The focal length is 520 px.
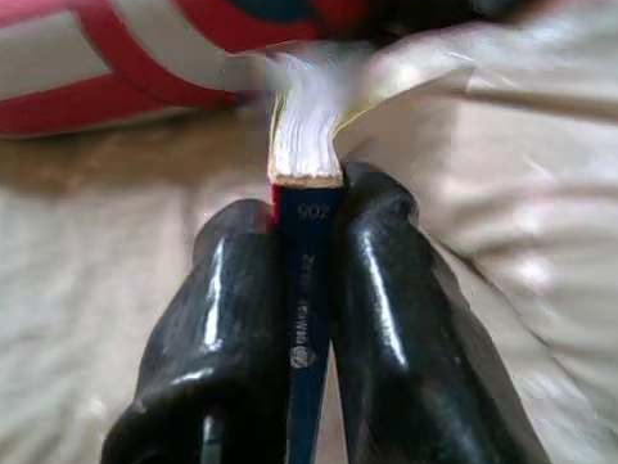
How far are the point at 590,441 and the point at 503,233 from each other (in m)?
0.166

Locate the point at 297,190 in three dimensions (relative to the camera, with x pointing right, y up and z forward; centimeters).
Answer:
(-0.2, 0.7, 8.3)

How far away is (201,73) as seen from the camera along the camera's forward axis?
62.5 centimetres

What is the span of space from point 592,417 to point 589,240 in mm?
127

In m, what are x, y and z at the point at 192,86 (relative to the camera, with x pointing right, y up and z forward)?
(-0.147, 0.181, 0.636)

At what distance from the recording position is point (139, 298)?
0.502 metres

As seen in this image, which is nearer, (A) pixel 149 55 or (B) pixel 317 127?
(B) pixel 317 127

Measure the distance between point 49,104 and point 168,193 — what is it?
19.1 cm

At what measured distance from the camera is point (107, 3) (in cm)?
57.7

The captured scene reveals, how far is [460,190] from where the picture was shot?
47.6 cm

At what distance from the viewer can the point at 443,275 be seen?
0.069 metres

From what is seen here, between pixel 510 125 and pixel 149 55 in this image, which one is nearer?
pixel 510 125

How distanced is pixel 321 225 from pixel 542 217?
37.1cm

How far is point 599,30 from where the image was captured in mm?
544

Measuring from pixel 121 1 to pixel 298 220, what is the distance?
0.596 m

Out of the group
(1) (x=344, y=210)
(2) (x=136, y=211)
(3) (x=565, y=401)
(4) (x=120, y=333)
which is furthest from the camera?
(2) (x=136, y=211)

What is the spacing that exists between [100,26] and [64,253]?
26.3 cm

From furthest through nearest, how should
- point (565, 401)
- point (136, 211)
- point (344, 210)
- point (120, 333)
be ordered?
point (136, 211) → point (120, 333) → point (565, 401) → point (344, 210)

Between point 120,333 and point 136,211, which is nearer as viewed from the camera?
point 120,333

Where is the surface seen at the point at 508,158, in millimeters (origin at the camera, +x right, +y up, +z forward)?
(172, 64, 456)

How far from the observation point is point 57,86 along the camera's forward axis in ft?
1.990

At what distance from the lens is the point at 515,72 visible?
20.34 inches

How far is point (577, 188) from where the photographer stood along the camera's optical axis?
0.410 m
